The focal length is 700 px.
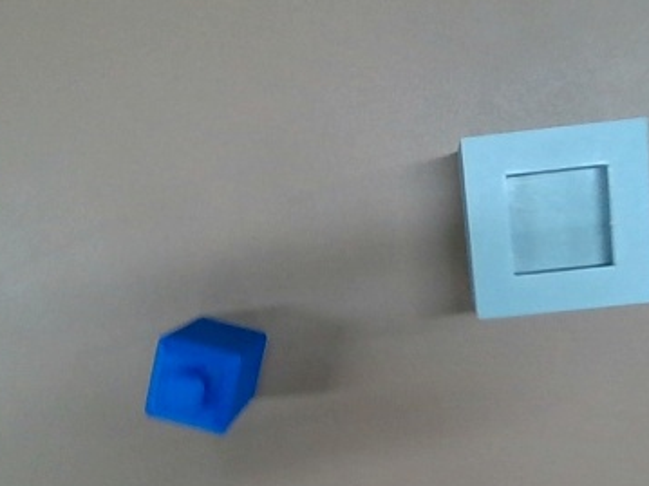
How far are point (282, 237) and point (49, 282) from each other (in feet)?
0.50

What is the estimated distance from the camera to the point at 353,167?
0.43 meters

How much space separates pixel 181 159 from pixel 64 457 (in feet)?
0.69

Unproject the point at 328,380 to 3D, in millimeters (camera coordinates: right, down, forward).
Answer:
(3, 88, 441)

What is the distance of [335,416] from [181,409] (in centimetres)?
10.9

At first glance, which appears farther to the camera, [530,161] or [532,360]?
[532,360]

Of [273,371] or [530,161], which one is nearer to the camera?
[530,161]

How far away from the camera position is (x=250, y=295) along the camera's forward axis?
44.8cm

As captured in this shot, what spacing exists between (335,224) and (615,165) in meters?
0.17

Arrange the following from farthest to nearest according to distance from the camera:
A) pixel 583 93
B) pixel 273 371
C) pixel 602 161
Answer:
pixel 273 371 > pixel 583 93 > pixel 602 161

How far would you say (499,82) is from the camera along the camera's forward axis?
420 millimetres

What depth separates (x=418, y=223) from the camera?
430 mm

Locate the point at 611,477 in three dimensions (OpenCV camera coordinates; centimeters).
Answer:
(18.3, 14.9, 41.3)

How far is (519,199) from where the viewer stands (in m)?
0.35

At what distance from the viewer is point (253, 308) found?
448mm

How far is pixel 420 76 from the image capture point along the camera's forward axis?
1.403ft

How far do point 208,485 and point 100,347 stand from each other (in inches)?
4.45

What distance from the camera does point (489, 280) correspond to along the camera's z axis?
0.34 meters

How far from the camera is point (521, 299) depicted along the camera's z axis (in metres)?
0.34

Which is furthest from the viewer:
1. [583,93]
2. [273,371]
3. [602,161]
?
[273,371]

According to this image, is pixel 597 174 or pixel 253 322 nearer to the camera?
pixel 597 174

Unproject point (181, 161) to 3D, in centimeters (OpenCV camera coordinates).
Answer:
(-8.6, -4.9, 45.2)

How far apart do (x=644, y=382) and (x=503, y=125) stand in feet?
0.60
